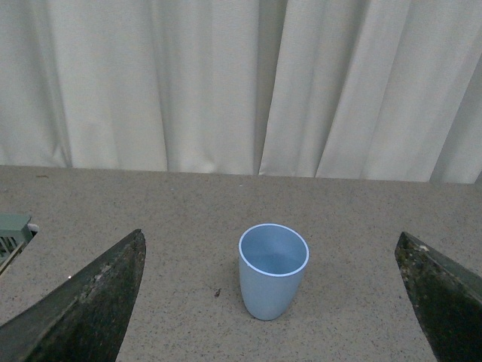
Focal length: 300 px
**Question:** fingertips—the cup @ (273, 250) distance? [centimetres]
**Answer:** 29.6 centimetres.

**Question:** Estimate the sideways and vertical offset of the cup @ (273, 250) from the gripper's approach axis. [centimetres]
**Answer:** Right 3.3 centimetres, down 20.0 centimetres.

